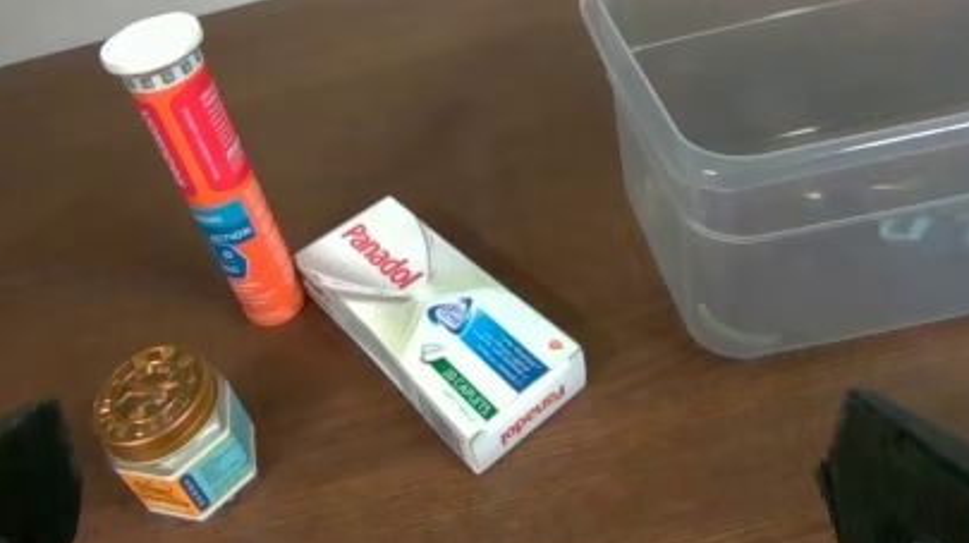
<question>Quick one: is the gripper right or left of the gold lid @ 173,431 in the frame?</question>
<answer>Right.</answer>
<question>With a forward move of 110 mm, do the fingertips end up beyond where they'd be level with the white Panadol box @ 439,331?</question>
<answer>No.</answer>
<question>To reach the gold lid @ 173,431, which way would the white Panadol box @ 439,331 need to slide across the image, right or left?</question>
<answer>Left.</answer>
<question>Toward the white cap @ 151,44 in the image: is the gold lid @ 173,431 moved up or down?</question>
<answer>Up.</answer>
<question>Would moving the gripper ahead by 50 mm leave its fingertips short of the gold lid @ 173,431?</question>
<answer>Yes.</answer>
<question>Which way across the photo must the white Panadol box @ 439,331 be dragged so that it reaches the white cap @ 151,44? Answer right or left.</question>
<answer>Left.</answer>
